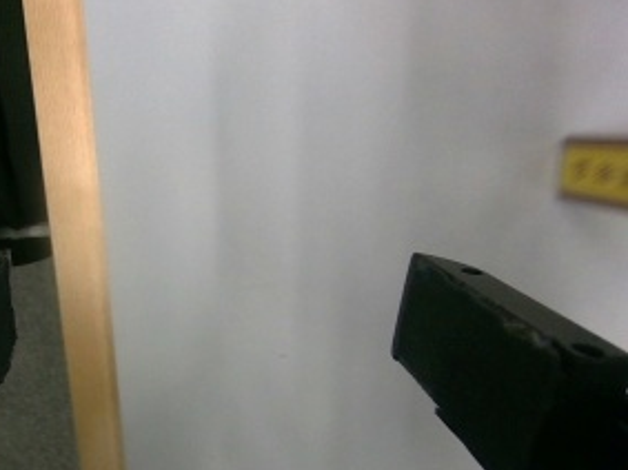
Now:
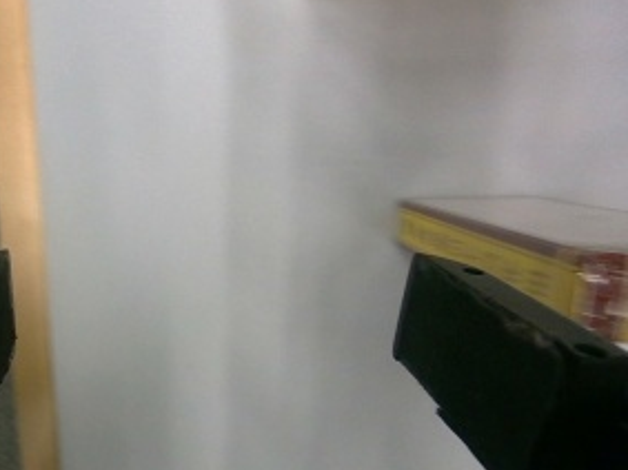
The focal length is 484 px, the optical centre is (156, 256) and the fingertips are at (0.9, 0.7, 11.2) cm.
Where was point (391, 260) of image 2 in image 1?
[551, 219]
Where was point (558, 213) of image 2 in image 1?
out of view
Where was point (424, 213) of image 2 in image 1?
[608, 146]
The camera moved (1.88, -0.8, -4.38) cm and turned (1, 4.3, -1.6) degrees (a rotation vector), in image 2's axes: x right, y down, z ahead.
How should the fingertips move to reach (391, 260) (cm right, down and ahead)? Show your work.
Match in image 1: (551, 219)
Lens distortion: small
Corrected for the turn = (551, 219) rotated by (-1, -4.3, 1.6) degrees = (494, 239)
Parallax in x = 494 - 391 = 103 px
Pixels from centre = 494 - 156 = 338 px
Depth = (focal length * move right - pixels from centre * move ahead) / parallax = (484 * 1.88 - 338 * (-4.38)) / 103 = (909.92 - (-1480.44)) / 103 = 2390.36 / 103 = 23.2 cm
Right of the camera = (x - centre x) * depth / focal length = (391 - 156) * 23.2 / 484 = 11.3 cm
Down from the camera = (y - centre y) * depth / focal length = (260 - 256) * 23.2 / 484 = 0.2 cm
Offset = (right, down, depth) - fingertips = (11.3, 0.2, 23.2) - (0.9, 0.7, 11.2) = (10.4, -0.5, 12.0) cm
Between the fingers? no
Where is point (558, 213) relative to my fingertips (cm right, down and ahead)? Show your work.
Match in image 1: out of view, so can't triangulate
Depth: about 18.1 cm
Right of the camera: about 15.2 cm
Down from the camera: about -1.6 cm
Offset = (right, down, depth) - fingertips = (15.2, -1.6, 18.1) - (0.9, 0.7, 11.2) = (14.3, -2.3, 6.9) cm
Between the fingers? no
